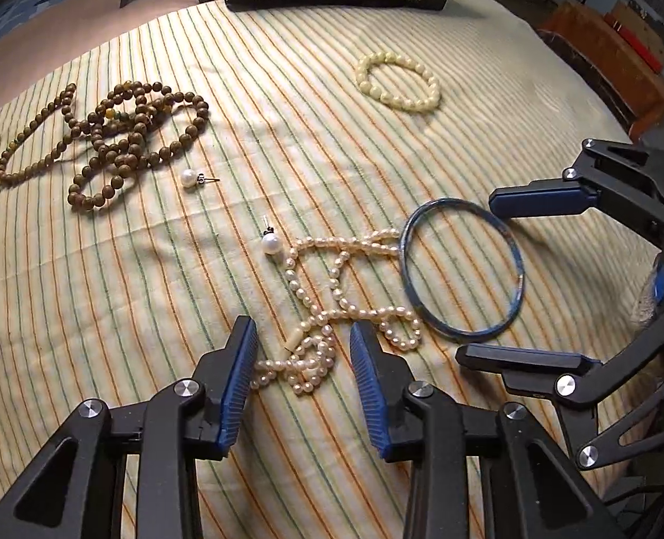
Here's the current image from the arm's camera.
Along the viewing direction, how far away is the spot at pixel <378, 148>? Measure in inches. It's roughly 6.3 in from the lens.
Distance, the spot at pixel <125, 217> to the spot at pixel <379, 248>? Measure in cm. That's roughly 11.6 cm.
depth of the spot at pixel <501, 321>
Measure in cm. Depth: 13.7 cm.
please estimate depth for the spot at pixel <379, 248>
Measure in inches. Depth: 5.4 in.
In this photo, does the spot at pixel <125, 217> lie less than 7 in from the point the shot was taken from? yes
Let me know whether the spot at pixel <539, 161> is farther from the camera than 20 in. no
